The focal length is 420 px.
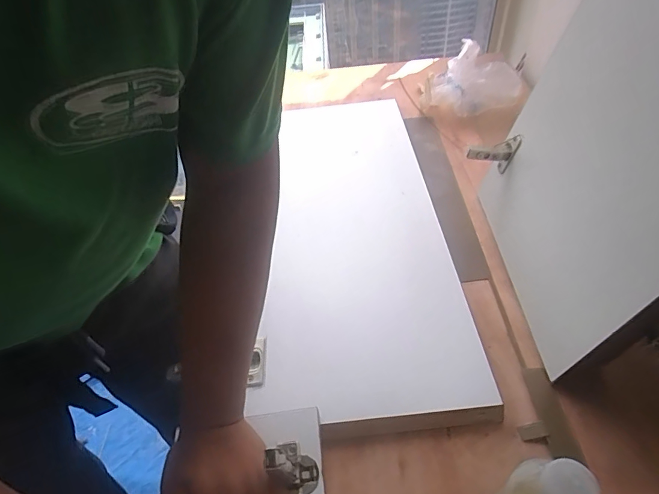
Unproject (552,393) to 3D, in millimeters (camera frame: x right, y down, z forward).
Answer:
(255, 167, 470)

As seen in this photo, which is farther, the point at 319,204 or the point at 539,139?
the point at 319,204

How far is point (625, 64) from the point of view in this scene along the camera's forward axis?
386 millimetres

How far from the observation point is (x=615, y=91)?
39.9cm

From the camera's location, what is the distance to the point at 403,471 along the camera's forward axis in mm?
436

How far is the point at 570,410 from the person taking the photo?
454 millimetres

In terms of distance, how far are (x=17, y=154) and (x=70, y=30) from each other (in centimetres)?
7.3

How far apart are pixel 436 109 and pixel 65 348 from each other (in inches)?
32.04

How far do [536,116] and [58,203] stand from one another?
0.563m

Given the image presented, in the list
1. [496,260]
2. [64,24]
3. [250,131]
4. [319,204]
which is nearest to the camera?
[64,24]

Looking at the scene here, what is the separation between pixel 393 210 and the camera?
0.706m

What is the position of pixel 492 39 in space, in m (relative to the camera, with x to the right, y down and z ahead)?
(0.484, -0.616, 1.227)

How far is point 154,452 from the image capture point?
1.064m

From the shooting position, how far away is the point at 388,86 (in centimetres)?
101.4

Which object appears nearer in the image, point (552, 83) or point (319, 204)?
point (552, 83)

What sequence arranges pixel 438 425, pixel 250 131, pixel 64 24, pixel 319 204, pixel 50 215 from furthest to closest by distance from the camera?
pixel 319 204
pixel 438 425
pixel 250 131
pixel 50 215
pixel 64 24

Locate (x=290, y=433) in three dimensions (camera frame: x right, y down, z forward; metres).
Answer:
(-0.039, 0.192, 0.429)

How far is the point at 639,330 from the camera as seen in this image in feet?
1.483

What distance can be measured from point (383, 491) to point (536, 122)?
0.492m

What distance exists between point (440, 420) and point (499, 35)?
1.163m

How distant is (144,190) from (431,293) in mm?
402

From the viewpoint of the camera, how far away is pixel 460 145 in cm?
81.9
